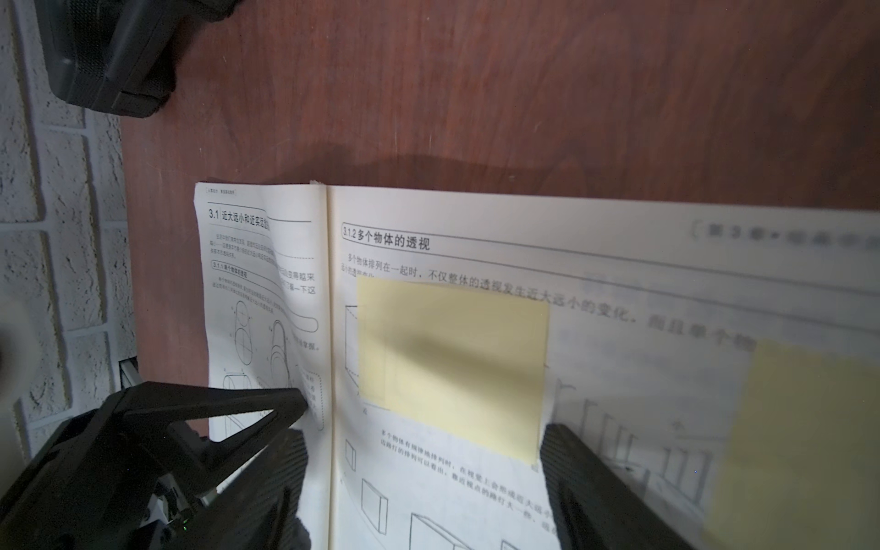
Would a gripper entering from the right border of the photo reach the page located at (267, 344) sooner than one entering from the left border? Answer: no
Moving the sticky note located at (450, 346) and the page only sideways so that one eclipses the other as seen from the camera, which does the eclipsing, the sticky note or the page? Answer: the sticky note
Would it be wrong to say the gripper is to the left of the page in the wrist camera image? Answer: yes
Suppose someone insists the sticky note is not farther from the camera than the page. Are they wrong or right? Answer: right
